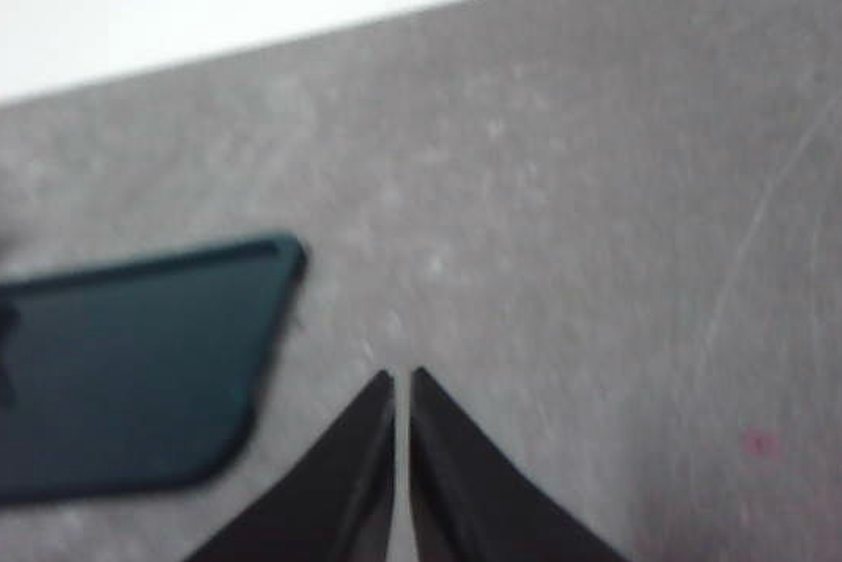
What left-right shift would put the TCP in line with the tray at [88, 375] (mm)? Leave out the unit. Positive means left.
155

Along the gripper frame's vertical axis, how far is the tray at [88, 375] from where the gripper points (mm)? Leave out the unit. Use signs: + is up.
-127

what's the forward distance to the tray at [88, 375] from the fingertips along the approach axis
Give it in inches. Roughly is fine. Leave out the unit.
8

